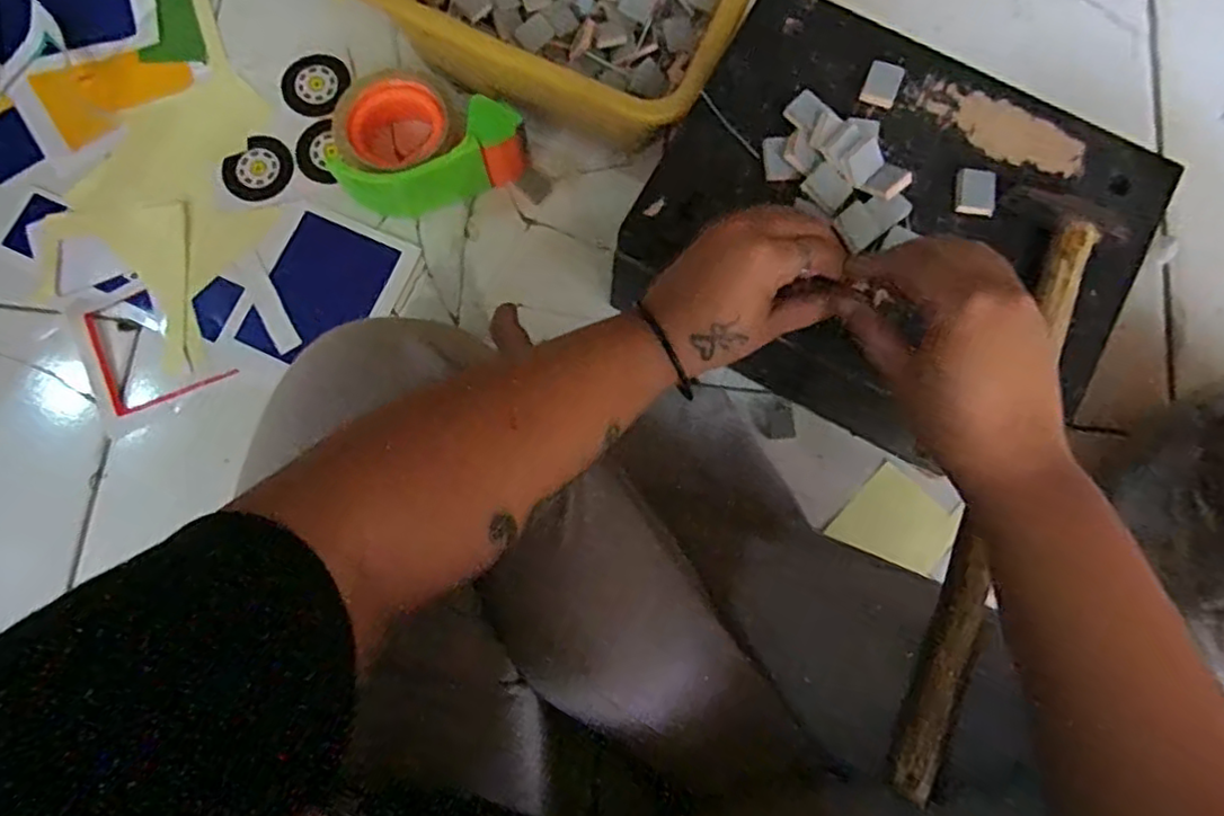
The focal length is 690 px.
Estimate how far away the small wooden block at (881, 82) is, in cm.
42.3
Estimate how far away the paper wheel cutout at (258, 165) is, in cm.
56.3
